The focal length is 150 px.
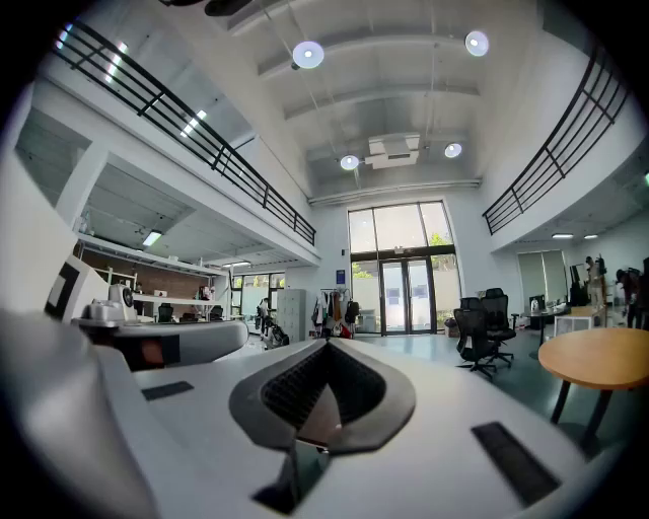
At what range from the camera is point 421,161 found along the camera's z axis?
173.00 inches

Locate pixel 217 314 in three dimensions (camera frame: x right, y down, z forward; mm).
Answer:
(-3234, 1511, 3775)

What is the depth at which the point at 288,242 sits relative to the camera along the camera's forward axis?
346.8 centimetres

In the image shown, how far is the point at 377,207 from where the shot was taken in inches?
206.95

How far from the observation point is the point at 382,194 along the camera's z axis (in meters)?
4.954

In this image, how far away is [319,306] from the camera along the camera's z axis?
440.9 cm

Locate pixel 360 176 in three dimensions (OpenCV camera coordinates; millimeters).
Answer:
(1181, -3169, 5123)

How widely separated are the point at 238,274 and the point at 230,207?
5.105 metres

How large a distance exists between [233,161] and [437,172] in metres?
6.143

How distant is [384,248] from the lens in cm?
485.5

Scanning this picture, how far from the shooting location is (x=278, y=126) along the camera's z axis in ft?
11.028

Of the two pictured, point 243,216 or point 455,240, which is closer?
point 243,216

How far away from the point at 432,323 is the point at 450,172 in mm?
5205

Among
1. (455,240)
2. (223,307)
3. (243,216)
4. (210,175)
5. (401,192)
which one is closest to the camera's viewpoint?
(210,175)

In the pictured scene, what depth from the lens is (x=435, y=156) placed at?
406.8 cm

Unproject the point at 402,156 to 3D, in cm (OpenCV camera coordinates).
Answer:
(190.7, -275.9, 326.7)

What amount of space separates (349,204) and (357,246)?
1595 mm

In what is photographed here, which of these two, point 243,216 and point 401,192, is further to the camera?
point 401,192

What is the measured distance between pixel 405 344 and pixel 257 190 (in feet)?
16.412

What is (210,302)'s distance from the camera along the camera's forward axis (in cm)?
178.5

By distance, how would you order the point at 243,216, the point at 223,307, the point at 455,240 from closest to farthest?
the point at 243,216, the point at 455,240, the point at 223,307

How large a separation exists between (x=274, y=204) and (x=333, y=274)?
8.907 ft
